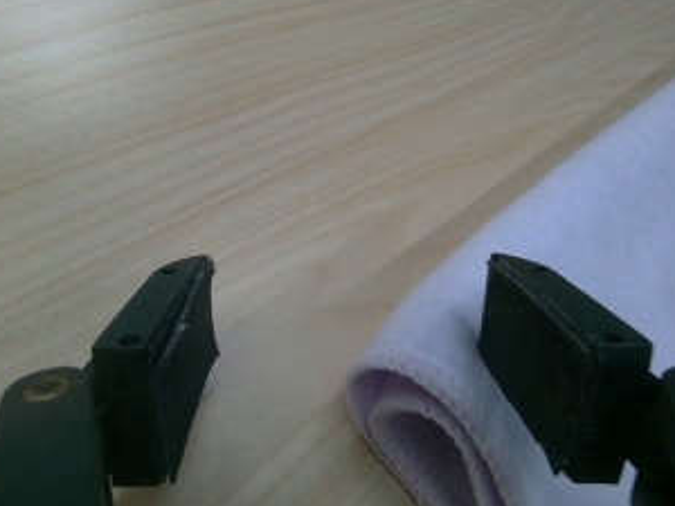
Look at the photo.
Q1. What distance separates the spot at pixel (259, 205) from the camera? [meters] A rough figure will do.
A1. It's about 0.15 m away.

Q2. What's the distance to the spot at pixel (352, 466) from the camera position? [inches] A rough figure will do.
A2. The spot at pixel (352, 466) sits about 5 in away.

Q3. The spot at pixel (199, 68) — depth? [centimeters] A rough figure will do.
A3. I'd say 17 cm.

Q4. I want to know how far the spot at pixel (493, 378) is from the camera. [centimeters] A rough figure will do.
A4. 9 cm, roughly.

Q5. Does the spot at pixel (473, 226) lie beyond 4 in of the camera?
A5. Yes

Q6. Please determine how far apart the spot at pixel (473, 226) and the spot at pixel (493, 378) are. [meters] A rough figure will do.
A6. I'd say 0.08 m.

